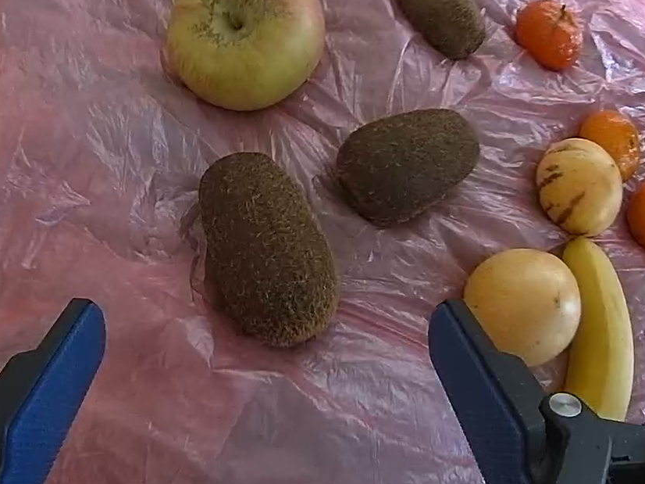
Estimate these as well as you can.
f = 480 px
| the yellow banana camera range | 160mm |
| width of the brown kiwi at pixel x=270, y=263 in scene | 40mm |
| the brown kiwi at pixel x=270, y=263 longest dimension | 69mm |
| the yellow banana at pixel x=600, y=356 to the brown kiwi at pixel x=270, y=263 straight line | 155mm |
